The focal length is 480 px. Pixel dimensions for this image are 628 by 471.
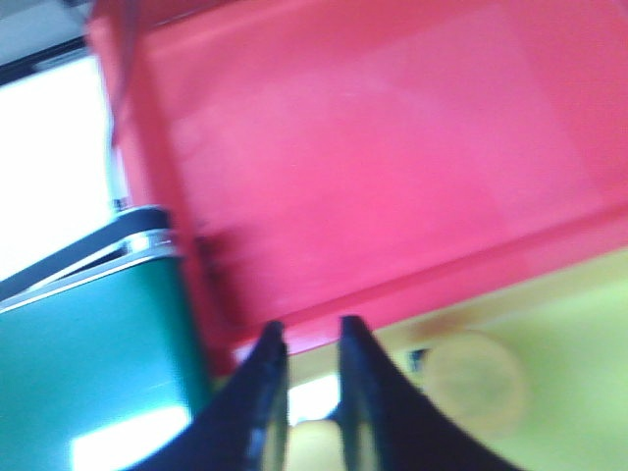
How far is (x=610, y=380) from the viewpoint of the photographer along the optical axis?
23.4 centimetres

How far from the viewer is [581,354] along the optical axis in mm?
239

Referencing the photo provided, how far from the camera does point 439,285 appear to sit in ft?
0.755

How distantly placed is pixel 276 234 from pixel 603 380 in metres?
0.181

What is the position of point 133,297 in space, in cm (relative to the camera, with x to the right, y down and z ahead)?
(-7.5, 3.1, 20.5)

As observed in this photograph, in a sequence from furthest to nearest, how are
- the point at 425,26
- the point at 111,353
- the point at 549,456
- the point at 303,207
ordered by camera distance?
the point at 425,26 → the point at 303,207 → the point at 549,456 → the point at 111,353

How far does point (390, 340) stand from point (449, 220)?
76 mm

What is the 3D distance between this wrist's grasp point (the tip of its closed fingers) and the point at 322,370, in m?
0.139

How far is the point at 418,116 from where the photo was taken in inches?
11.43

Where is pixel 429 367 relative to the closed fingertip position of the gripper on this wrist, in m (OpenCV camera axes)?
(0.040, 0.020, 0.059)

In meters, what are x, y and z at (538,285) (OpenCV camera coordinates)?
(0.113, 0.030, 0.242)

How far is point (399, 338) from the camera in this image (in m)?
0.239

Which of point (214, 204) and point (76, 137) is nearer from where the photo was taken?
point (214, 204)

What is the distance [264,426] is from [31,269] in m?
0.201

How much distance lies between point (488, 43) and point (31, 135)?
11.82 inches

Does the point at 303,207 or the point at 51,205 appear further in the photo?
the point at 51,205

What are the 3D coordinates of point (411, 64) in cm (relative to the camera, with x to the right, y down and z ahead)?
(6.2, -9.9, 30.0)

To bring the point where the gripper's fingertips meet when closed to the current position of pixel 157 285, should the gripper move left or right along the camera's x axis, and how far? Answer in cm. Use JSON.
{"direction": "left", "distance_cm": 6.9}

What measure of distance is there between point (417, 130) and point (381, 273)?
3.54 inches

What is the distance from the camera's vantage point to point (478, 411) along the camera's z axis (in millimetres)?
169

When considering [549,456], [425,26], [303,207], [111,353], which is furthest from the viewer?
[425,26]

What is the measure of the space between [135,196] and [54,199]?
7.9cm

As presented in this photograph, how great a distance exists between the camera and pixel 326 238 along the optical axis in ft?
0.903

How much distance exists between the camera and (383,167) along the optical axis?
0.284 meters

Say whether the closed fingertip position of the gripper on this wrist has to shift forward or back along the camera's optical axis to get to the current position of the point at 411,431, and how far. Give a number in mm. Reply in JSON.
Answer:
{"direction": "back", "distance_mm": 47}

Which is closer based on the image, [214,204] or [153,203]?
[153,203]

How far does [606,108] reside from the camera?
275 millimetres
